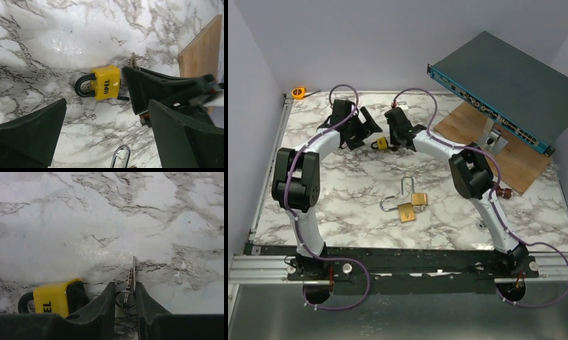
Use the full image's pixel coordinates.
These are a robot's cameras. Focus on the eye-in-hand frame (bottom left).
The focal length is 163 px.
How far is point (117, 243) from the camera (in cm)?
15.3
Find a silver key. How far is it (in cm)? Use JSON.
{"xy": [131, 273], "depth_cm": 15.3}
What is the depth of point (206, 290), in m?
0.148
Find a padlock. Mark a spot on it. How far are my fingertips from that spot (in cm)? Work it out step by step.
Where the fingertips would meet: pixel (126, 286), depth ≈ 14.9 cm
Padlock: pixel (52, 299), depth ≈ 12.9 cm
Forward = object depth − fingertip depth = 12.9 − 14.9 = -2.0 cm
Right of the fingertips ≈ -5.9 cm
Down from the fingertips ≈ 0.8 cm
Distance = √(forward² + right² + down²) = √((-2.0)² + (-5.9)² + 0.8²) = 6.3 cm
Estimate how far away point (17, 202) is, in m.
0.161
